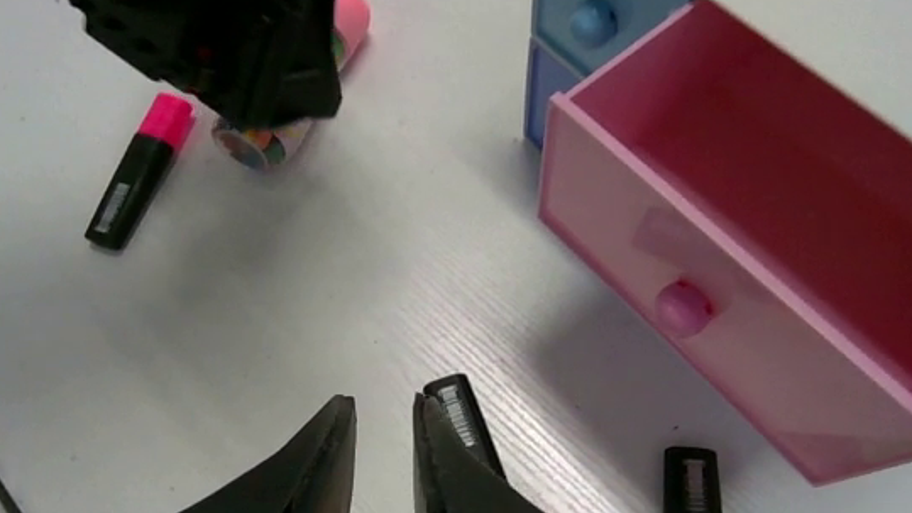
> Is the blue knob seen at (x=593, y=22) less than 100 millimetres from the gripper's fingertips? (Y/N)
N
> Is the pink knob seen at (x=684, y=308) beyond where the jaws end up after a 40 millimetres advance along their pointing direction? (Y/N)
Y
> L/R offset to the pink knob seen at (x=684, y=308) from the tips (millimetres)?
96 to the right
